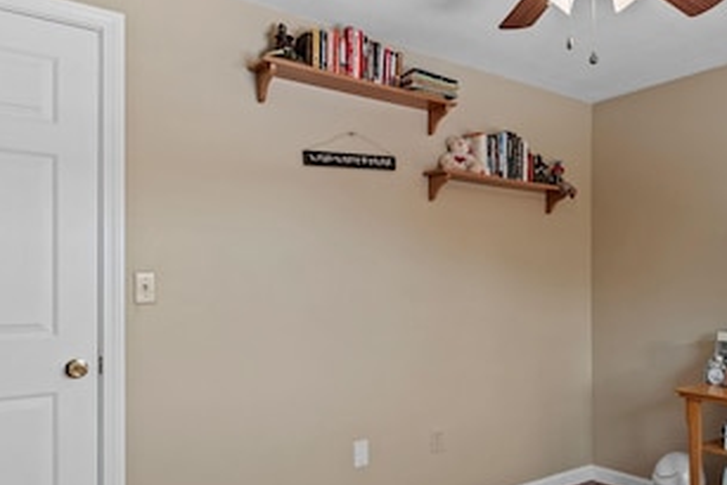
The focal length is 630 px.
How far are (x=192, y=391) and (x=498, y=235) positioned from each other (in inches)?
67.6

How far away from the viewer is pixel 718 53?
2.90 m

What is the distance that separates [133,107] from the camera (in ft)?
8.54

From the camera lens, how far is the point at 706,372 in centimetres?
287

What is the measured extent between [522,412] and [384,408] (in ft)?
3.00

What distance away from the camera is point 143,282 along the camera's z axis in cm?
258

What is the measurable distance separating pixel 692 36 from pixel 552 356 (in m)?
1.90

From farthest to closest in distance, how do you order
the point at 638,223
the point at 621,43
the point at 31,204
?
1. the point at 638,223
2. the point at 621,43
3. the point at 31,204

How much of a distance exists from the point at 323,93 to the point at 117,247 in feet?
3.48

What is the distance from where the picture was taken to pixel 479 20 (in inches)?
109

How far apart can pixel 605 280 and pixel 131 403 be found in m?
2.62

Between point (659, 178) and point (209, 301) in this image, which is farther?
point (659, 178)

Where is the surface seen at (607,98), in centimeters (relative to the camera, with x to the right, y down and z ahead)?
(151, -89, 371)

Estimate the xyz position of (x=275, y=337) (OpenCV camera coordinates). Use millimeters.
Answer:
(-336, 408, 2813)

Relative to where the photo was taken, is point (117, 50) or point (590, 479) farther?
point (590, 479)

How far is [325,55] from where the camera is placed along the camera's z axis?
2.79 m

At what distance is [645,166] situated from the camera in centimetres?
347

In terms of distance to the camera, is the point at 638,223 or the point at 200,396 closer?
the point at 200,396

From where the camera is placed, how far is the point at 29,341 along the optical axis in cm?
242

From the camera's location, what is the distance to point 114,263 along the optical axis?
252cm

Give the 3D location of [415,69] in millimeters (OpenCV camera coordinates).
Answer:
(277, -811, 3054)

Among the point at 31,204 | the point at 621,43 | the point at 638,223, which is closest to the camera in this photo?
the point at 31,204

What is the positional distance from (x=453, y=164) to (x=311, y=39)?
873 mm
